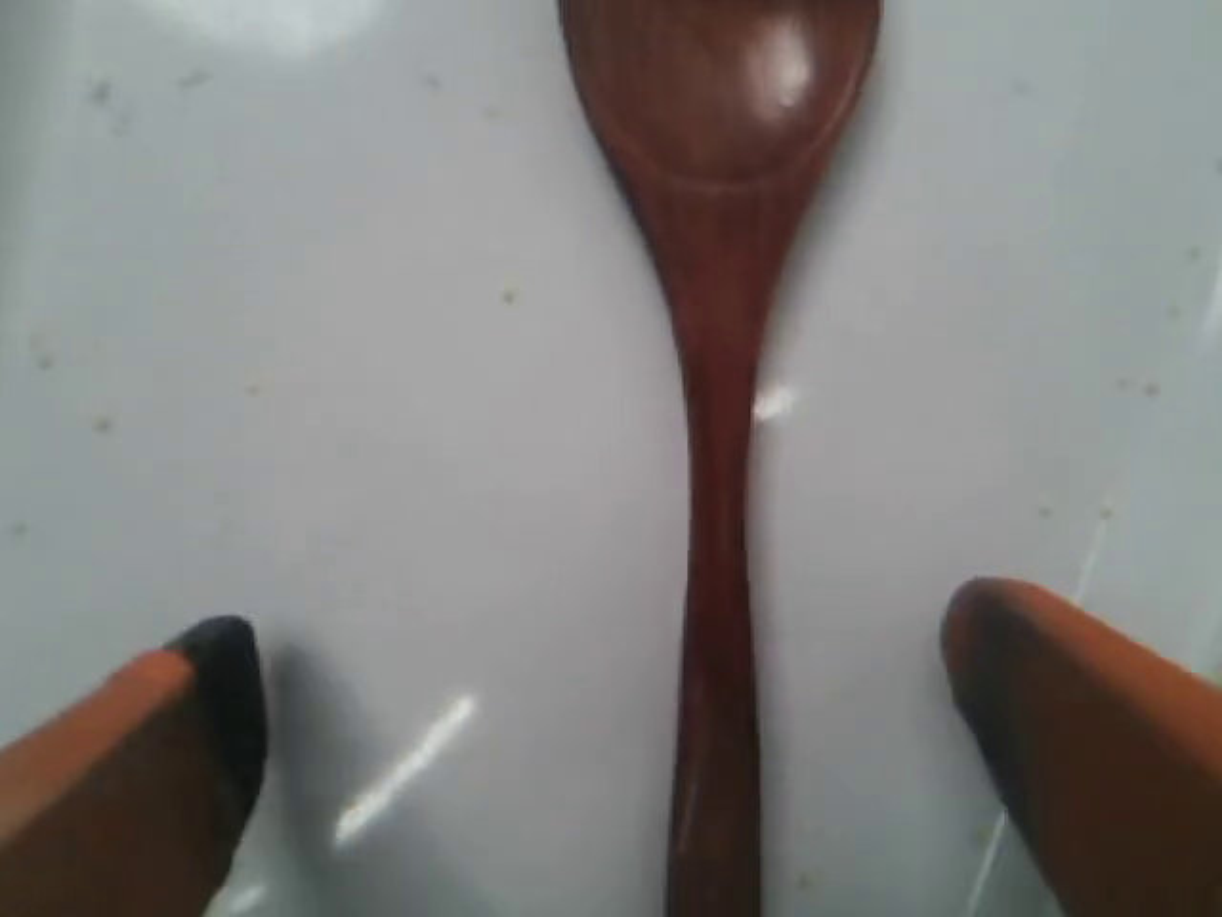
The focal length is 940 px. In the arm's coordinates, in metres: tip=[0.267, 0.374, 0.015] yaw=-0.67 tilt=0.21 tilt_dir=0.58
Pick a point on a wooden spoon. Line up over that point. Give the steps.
Wooden spoon: pixel (716, 476)
Where the gripper would land: (607, 625)
Gap right in the image: about 0.012 m
Gap up in the image: about 0.025 m
Image right, in the arm's axes = (cos(yaw), sin(yaw)) = (cos(-0.67), sin(-0.67)) = (0.784, -0.621)
Image up, in the arm's axes = (-sin(yaw), cos(yaw)) = (0.621, 0.784)
Move = gap right * image right + gap up * image up = 0.012 * (0.784, -0.621) + 0.025 * (0.621, 0.784) = (0.025, 0.012) m
Goal = tip + move = (0.267, 0.374) + (0.025, 0.012) = (0.292, 0.386) m
Length of the move = sqrt(0.025^2 + 0.012^2) = 0.028 m
Lined up before moving (within 0.02 m)? 0.028 >= 0.02, so no
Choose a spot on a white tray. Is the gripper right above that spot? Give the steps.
White tray: pixel (344, 383)
Where the gripper would land: (607, 625)
Gap right in the image: about -0.039 m
Gap up in the image: about 0.035 m
Image right, in the arm's axes = (cos(yaw), sin(yaw)) = (cos(-0.67), sin(-0.67)) = (0.784, -0.621)
Image up, in the arm's axes = (-sin(yaw), cos(yaw)) = (0.621, 0.784)
Move = gap right * image right + gap up * image up = -0.039 * (0.784, -0.621) + 0.035 * (0.621, 0.784) = (-0.009, 0.052) m
Goal = tip + move = (0.267, 0.374) + (-0.009, 0.052) = (0.258, 0.426) m
Length of the move = sqrt((-0.009)^2 + 0.052^2) = 0.053 m
Lined up (within 0.02 m)? 0.053 >= 0.02, so no
